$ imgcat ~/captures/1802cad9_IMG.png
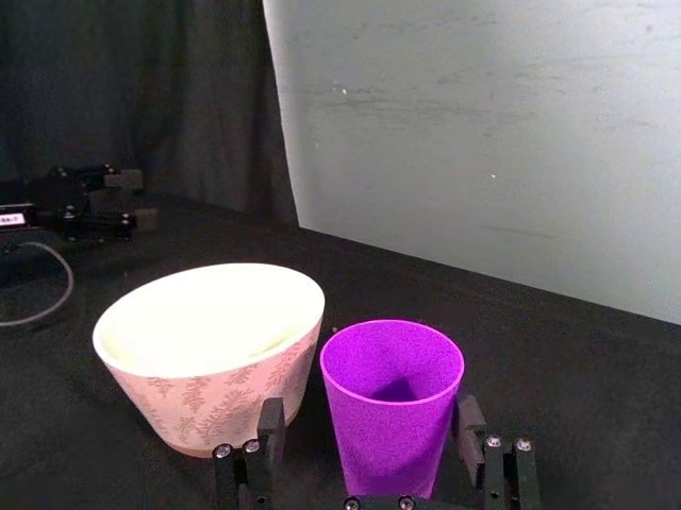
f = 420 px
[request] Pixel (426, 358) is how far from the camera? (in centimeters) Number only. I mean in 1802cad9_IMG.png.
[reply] 21.5
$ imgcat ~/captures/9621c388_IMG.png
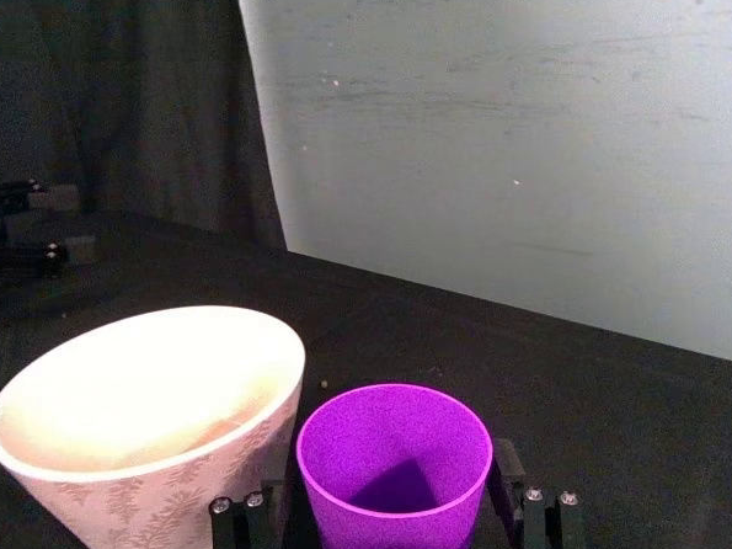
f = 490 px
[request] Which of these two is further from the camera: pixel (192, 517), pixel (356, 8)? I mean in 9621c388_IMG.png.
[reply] pixel (356, 8)
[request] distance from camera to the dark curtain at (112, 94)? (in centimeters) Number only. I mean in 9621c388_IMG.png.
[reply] 78.1
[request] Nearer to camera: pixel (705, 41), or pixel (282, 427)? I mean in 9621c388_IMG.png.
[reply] pixel (282, 427)
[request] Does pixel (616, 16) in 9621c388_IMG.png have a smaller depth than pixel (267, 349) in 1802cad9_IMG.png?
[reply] no
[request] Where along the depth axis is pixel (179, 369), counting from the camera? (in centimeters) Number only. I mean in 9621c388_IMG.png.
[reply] 27.7
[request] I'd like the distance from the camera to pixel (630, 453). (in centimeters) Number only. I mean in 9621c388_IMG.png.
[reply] 26.8
